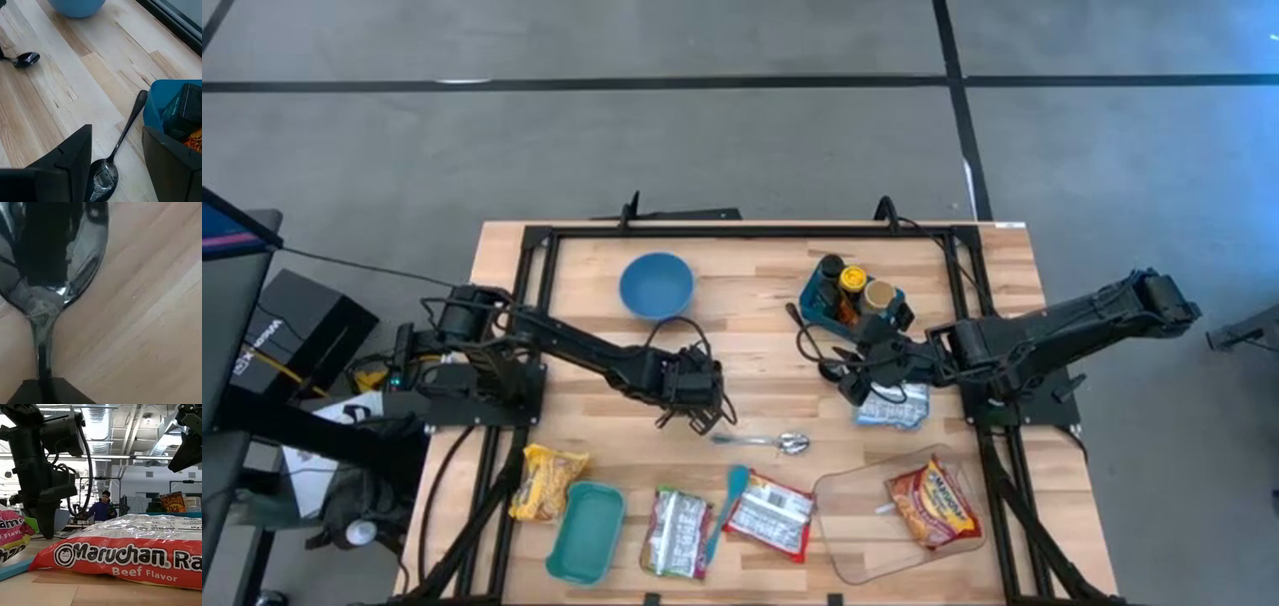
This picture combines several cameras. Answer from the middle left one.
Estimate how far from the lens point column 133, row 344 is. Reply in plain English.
It's 0.112 m away.
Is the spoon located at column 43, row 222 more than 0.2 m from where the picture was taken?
no
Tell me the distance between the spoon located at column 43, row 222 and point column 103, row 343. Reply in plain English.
Just about 0.041 m.
